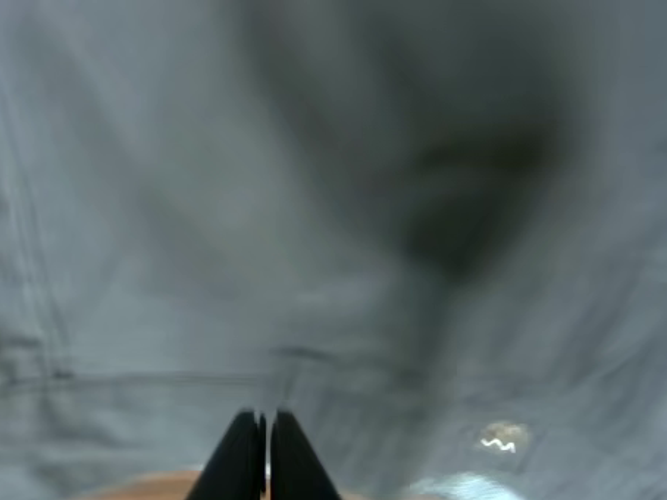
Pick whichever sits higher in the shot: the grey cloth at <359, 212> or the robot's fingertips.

The grey cloth at <359, 212>.

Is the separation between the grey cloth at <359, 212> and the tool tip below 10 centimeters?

Yes.

